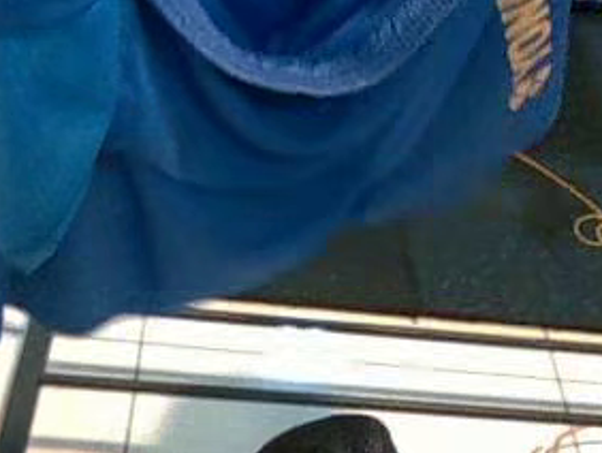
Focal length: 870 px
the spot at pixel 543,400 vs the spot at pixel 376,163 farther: The spot at pixel 543,400.
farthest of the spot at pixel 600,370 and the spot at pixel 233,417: The spot at pixel 600,370.
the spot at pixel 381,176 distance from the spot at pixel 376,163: 24 millimetres.
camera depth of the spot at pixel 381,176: 505 millimetres.
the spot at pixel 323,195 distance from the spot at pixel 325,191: 4 millimetres.
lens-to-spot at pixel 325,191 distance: 480 millimetres.
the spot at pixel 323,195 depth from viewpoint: 482 millimetres.
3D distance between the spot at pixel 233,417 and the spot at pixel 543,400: 408 millimetres.
